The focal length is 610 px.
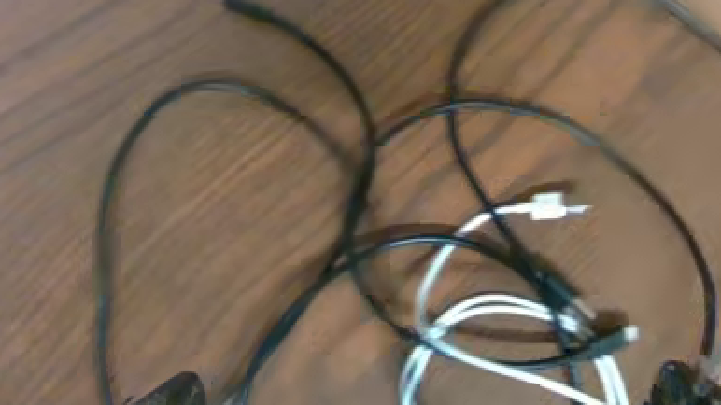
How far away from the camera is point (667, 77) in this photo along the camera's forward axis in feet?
1.044

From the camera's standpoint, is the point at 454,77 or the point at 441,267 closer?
the point at 441,267

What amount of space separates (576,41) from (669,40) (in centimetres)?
5.2

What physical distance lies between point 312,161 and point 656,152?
0.182 metres

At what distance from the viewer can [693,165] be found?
12.02 inches

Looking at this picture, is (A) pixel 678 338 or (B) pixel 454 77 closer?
(A) pixel 678 338

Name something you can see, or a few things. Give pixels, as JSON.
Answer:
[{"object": "coiled white cable", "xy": [406, 389]}]

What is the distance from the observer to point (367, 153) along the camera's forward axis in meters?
0.322

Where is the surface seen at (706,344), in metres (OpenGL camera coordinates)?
(0.172, -0.070, -0.283)

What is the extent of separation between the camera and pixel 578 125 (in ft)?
1.034

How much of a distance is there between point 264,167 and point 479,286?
0.128 meters

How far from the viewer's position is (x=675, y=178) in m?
0.305

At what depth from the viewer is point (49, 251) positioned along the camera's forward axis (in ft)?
1.064

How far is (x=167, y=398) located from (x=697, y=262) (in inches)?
11.31

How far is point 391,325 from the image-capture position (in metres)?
0.299

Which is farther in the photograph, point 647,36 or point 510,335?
point 647,36

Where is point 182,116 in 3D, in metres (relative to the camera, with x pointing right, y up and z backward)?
(-0.095, 0.046, -0.337)

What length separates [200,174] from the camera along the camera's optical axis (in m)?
0.328
